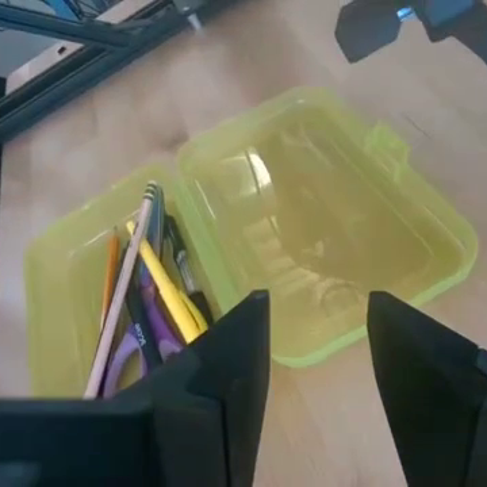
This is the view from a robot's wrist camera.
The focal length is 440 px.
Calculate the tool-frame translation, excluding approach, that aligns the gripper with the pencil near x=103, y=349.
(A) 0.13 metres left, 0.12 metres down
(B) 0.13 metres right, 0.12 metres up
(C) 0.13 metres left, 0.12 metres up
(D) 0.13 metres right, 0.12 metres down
(A)
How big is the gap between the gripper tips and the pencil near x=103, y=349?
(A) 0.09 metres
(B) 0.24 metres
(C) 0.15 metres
(B)
